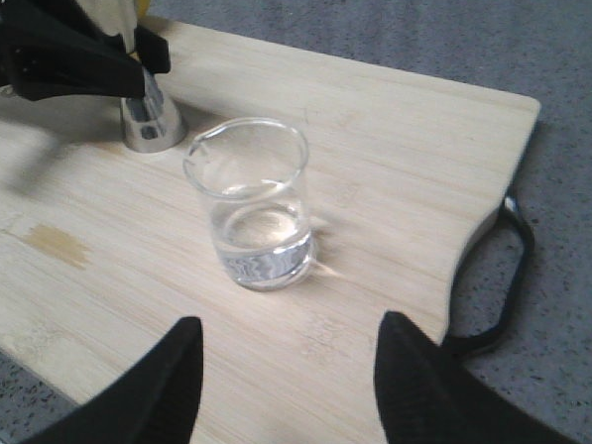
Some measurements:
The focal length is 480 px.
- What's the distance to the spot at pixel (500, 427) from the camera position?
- 7.0 cm
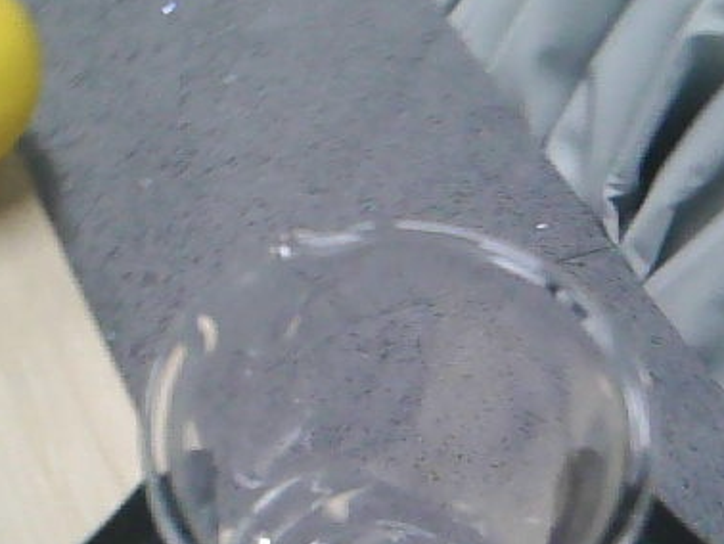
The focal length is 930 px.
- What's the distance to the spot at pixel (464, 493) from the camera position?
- 13.3 cm
